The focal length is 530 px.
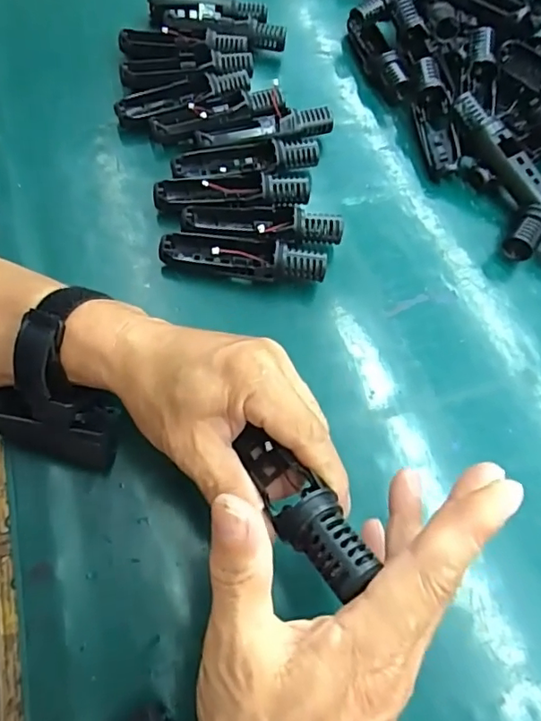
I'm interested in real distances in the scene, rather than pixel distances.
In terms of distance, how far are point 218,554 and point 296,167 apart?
323 mm

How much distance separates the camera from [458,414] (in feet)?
1.24

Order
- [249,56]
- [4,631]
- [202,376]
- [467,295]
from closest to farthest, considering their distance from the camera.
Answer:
[202,376]
[4,631]
[467,295]
[249,56]

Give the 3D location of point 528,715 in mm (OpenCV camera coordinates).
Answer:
(133, 182, 312)

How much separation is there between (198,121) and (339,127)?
0.436 ft

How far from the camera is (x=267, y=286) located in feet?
1.32

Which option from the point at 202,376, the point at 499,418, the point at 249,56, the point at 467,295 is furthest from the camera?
the point at 249,56

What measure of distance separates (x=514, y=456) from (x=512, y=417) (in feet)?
0.09

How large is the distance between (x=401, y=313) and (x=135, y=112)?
0.938ft

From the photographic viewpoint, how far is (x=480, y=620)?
327 millimetres

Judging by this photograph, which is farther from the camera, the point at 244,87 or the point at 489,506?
the point at 244,87

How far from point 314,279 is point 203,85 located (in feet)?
0.71

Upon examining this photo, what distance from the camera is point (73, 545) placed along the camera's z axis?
0.31 m

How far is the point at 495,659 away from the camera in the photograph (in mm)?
320

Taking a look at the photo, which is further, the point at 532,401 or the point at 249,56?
the point at 249,56

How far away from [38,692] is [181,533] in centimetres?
10.2

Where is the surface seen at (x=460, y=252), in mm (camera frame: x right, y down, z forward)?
(154, -92, 437)

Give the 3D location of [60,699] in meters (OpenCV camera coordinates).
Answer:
(-0.108, 0.169, 0.283)

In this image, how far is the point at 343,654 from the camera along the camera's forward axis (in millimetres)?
209

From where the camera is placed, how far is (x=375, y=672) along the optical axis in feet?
0.68

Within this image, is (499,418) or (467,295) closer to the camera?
(499,418)

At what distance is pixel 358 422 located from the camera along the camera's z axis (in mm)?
363

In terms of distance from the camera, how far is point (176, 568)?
31.4 cm
